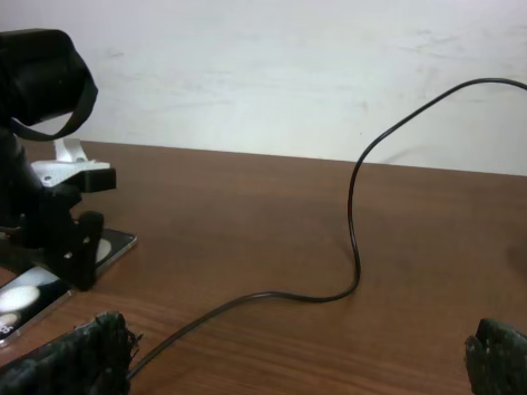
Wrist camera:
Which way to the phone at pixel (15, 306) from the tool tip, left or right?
left
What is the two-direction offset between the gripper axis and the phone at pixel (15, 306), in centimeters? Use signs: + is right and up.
[-26.9, -15.7]
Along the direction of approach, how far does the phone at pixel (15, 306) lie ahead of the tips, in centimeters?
18.8
